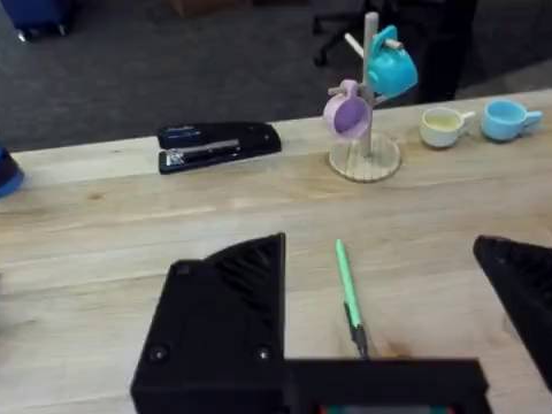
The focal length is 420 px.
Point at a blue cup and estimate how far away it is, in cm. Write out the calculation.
Position in the image: (511, 121)
Edges: (482, 121), (541, 121)
Size in the image = 541 - 482 = 59 px
Real size ≈ 7.9 cm
Depth = focal length × real size / size in the image = 420 × 7.9 / 59 = 56.2 cm
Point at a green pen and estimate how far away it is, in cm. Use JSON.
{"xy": [350, 304], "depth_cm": 45.4}
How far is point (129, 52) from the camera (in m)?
2.74
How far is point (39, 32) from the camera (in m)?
3.00
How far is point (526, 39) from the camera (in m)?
2.45
